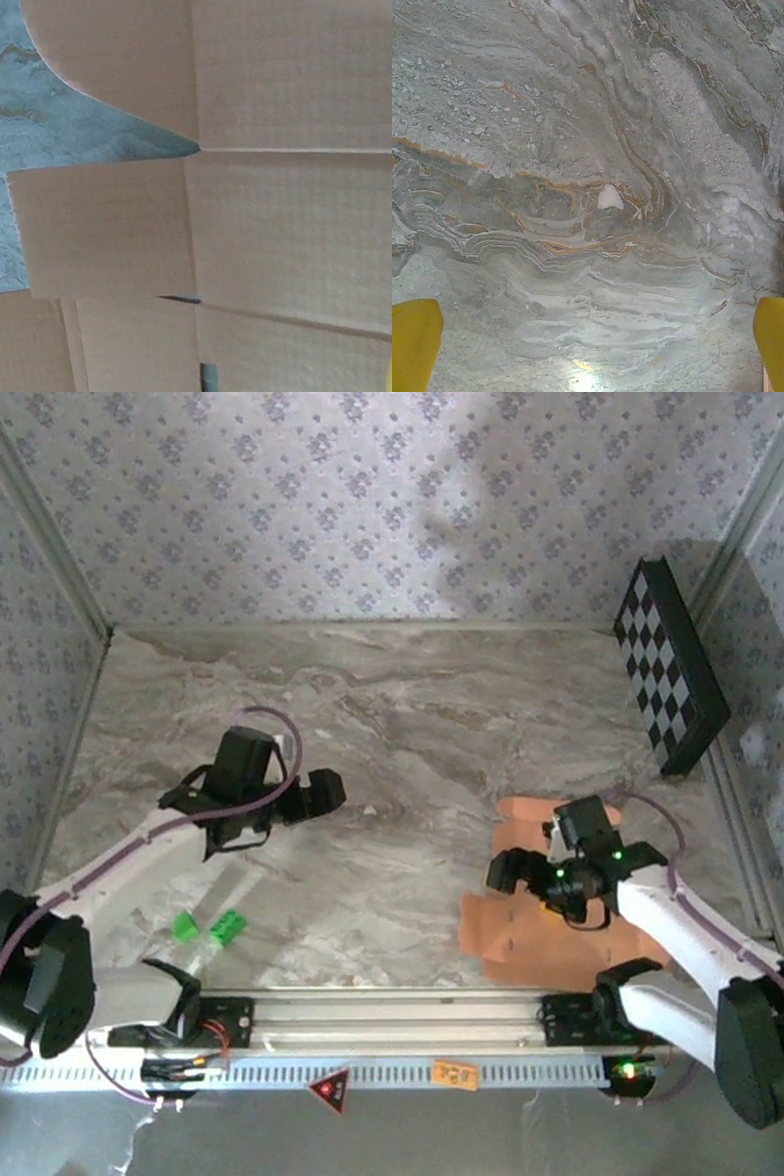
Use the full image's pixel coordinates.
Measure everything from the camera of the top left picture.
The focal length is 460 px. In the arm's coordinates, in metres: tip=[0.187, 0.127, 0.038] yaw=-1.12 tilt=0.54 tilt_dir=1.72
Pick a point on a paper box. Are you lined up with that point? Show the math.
Paper box: pixel (312, 89)
Going straight down, the gripper lands at: (216, 309)
Gap right in the image ~ 0.020 m
Gap up in the image ~ 0.055 m
Image right, in the arm's axes = (cos(yaw), sin(yaw)) = (cos(-1.12), sin(-1.12)) = (0.436, -0.900)
Image up, in the arm's axes = (-sin(yaw), cos(yaw)) = (0.900, 0.436)
Move = gap right * image right + gap up * image up = 0.020 * (0.436, -0.900) + 0.055 * (0.900, 0.436) = (0.058, 0.006) m
Goal = tip + move = (0.187, 0.127) + (0.058, 0.006) = (0.245, 0.133) m
Distance to move = sqrt(0.058**2 + 0.006**2) = 0.058 m
Lined up (within 0.02 m)? 0.058 >= 0.02, so no
